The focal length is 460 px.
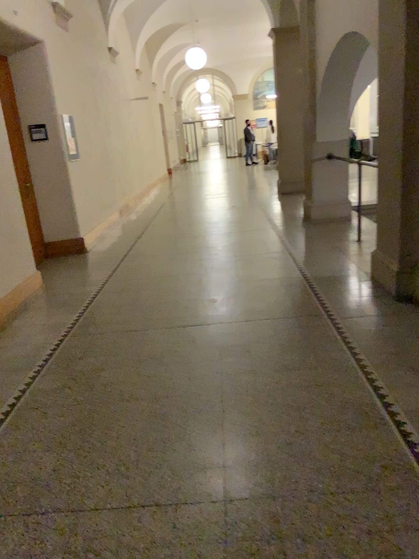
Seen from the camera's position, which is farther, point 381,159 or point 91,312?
point 91,312

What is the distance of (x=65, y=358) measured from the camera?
326cm

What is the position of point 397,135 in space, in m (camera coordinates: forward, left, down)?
(3.54, -1.45, -1.06)

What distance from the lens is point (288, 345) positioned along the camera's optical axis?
312 cm

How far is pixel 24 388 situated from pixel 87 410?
562mm

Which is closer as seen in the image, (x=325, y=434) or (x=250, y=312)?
(x=325, y=434)

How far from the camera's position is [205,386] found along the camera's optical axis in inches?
107

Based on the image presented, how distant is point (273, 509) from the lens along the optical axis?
179 centimetres

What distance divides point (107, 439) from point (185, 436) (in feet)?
1.32

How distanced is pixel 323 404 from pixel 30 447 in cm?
151

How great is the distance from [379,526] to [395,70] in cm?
311

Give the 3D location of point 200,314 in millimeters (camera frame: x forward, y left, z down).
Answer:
(3803, 64, 338)

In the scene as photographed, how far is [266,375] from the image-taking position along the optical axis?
276cm

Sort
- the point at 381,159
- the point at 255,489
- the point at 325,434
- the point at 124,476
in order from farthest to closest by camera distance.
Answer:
1. the point at 381,159
2. the point at 325,434
3. the point at 124,476
4. the point at 255,489

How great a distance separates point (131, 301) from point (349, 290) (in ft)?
6.39

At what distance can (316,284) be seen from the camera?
4211 millimetres

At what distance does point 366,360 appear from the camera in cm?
281

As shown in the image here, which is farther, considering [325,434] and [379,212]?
[379,212]

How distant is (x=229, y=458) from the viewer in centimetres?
210

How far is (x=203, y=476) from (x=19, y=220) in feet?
10.9

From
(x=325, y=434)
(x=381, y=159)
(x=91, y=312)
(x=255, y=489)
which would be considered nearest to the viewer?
(x=255, y=489)

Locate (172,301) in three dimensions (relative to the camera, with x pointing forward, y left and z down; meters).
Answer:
(4.15, 0.32, 0.25)

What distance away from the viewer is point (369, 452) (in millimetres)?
2039
